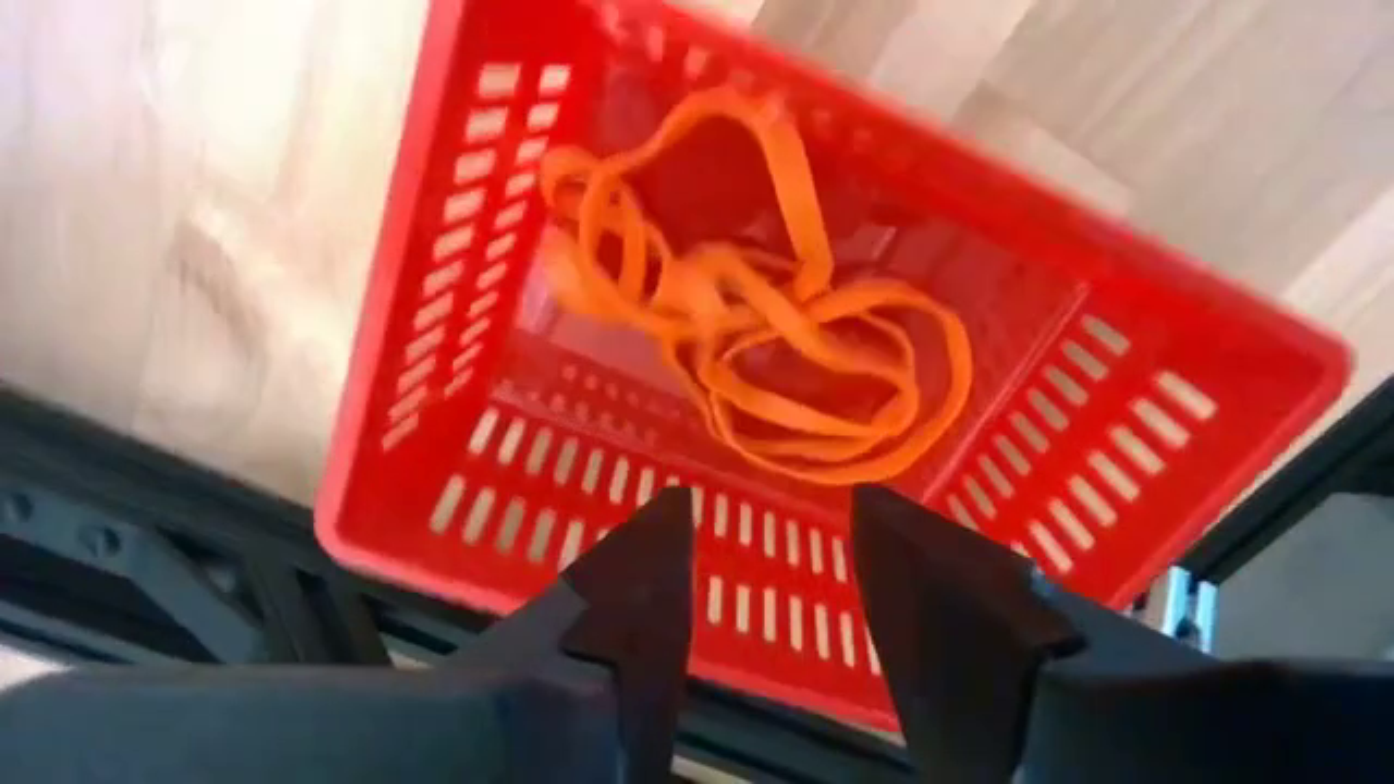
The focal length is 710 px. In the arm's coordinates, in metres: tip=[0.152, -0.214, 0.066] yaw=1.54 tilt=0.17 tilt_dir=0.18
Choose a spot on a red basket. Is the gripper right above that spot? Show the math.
Red basket: at (519, 427)
Going straight down, the gripper lands at: (737, 348)
Gap right in the picture ≈ -0.054 m
Gap up in the picture ≈ -0.023 m
Picture right, in the arm's axes = (cos(yaw), sin(yaw)) = (cos(1.54), sin(1.54)) = (0.031, 1.000)
Picture up, in the arm's axes = (-sin(yaw), cos(yaw)) = (-1.000, 0.031)
Move = gap right · picture right + gap up · picture up = -0.054 · (0.031, 1.000) + (-0.023) · (-1.000, 0.031) = (0.021, -0.055) m
New position = tip + move = (0.152, -0.214) + (0.021, -0.055) = (0.173, -0.269) m
Length of the move = √(0.021² + (-0.055)²) = 0.059 m
Lined up (within 0.02 m)? 0.059 ≥ 0.02, so no
